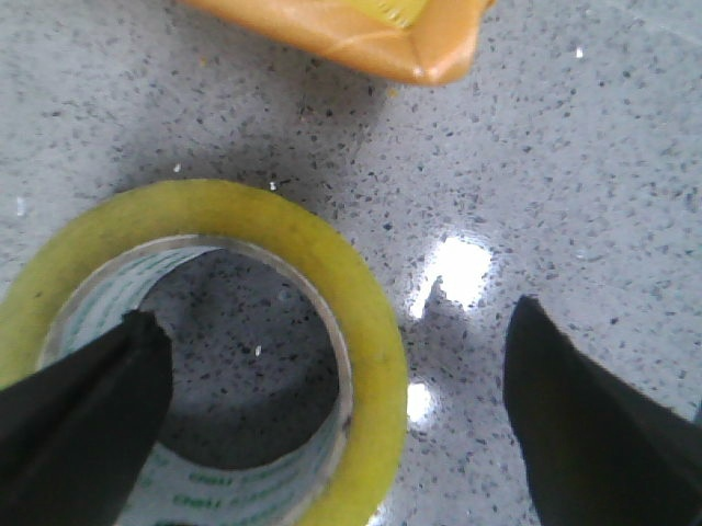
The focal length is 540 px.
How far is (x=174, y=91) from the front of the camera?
0.192 m

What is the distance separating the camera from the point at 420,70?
0.381 feet

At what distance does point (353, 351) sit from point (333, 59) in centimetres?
7.2

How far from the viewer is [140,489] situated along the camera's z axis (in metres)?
0.157

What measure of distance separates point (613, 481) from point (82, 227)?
0.131m

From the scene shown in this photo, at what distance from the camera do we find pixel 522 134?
0.190m

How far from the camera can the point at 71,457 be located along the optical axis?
0.071 m

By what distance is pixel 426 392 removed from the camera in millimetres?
186

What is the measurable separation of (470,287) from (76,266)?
4.82 inches

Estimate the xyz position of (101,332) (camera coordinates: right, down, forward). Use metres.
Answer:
(-0.077, 0.029, 0.166)

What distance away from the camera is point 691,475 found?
0.062 m

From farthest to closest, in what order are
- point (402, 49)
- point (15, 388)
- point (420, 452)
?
1. point (420, 452)
2. point (402, 49)
3. point (15, 388)

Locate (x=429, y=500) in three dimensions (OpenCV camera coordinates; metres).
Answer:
(0.026, 0.089, 0.184)

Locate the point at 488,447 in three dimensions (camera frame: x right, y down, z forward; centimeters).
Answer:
(4.7, 7.1, 18.5)

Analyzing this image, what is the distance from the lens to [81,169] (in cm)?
19.1

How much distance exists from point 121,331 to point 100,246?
0.058 m

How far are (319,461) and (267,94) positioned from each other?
0.402ft

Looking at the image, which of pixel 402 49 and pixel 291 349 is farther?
pixel 291 349

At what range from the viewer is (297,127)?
19.1cm

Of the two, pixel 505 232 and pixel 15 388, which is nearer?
pixel 15 388

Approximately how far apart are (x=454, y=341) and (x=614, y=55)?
0.378 feet

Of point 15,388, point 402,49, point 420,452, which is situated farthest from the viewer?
point 420,452
